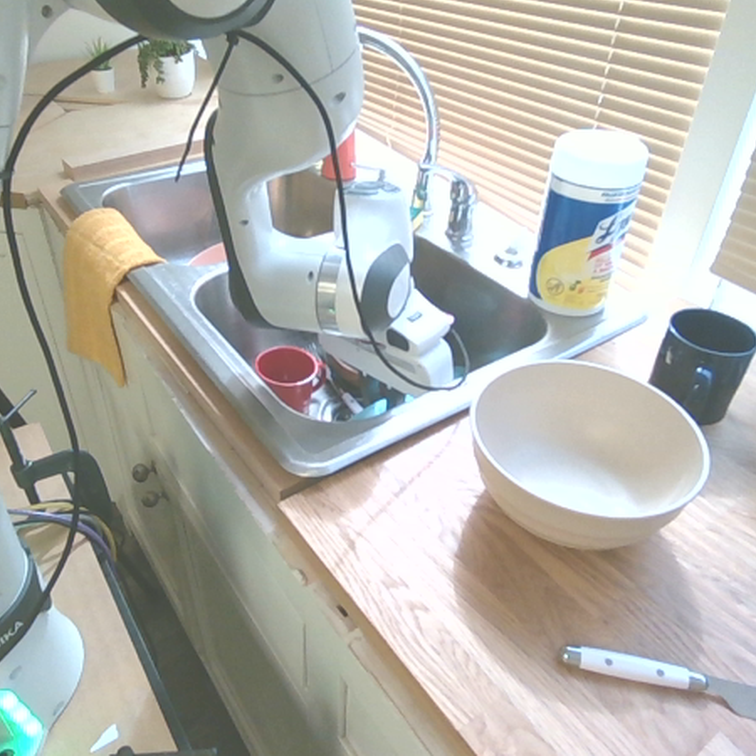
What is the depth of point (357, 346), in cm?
82.9
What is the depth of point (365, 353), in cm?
82.3
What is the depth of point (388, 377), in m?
0.811
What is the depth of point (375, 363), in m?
0.818
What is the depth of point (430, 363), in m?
0.740
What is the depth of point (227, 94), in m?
0.465
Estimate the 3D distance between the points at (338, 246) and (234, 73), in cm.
21.6
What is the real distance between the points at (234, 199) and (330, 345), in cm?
30.6
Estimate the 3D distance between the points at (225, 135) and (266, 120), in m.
0.045
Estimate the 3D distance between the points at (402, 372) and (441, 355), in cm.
5.8
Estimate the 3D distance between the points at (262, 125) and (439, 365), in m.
0.368
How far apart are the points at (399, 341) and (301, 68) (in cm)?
35.1
